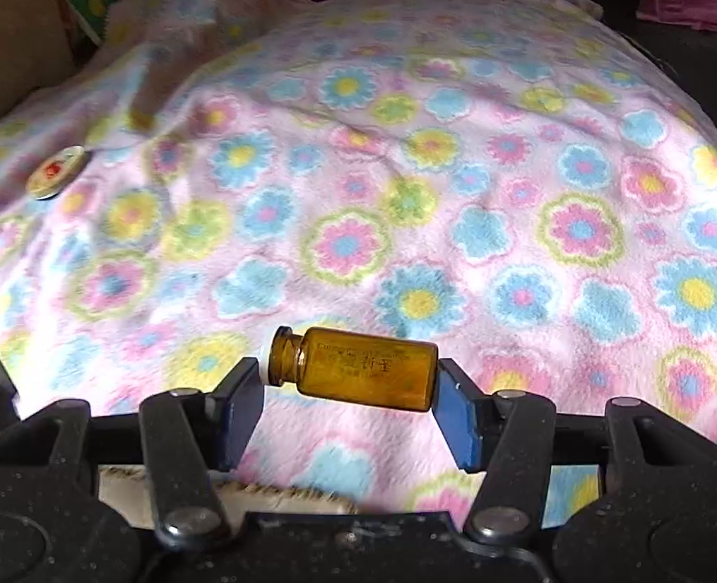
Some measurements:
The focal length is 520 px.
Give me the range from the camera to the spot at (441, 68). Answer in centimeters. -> about 54.7 centimeters
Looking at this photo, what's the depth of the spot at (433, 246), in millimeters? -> about 377 millimeters
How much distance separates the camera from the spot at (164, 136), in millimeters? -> about 457 millimeters
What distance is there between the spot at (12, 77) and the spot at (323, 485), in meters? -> about 0.760 meters
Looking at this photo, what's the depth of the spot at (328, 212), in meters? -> about 0.413 meters
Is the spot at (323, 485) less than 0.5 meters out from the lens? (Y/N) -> Y
